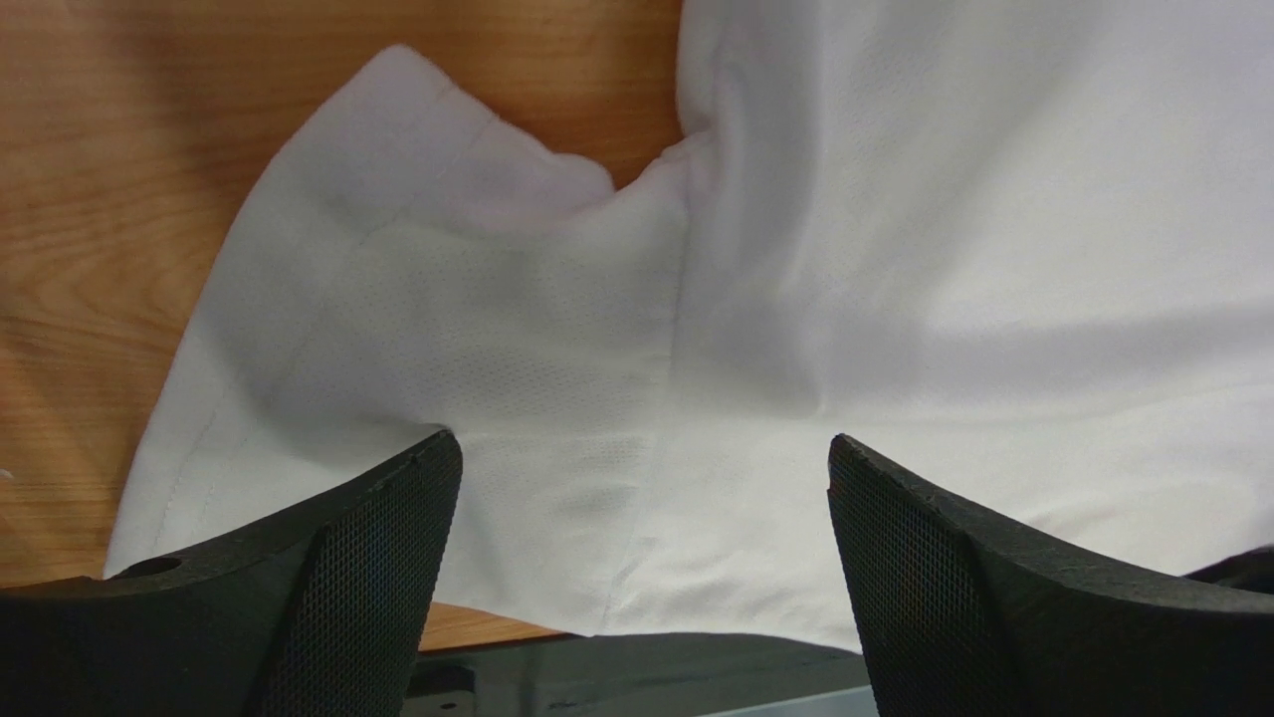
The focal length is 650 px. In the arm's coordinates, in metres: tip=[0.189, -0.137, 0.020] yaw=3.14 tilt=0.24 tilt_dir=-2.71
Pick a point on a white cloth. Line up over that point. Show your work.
White cloth: at (936, 257)
Spot straight below the gripper: (630, 402)
Error right in the picture ≈ 0.072 m
Error up in the picture ≈ 0.033 m
Picture right, in the arm's axes = (cos(yaw), sin(yaw)) = (cos(3.14), sin(3.14)) = (-1.000, 0.002)
Picture up, in the arm's axes = (-sin(yaw), cos(yaw)) = (-0.002, -1.000)
Move = error right * picture right + error up * picture up = 0.072 * (-1.000, 0.002) + 0.033 * (-0.002, -1.000) = (-0.072, -0.033) m
New position = tip + move = (0.189, -0.137) + (-0.072, -0.033) = (0.117, -0.170) m
Distance to move = sqrt((-0.072)^2 + (-0.033)^2) = 0.079 m
Lined up already (within 0.02 m)? 0.079 >= 0.02, so no
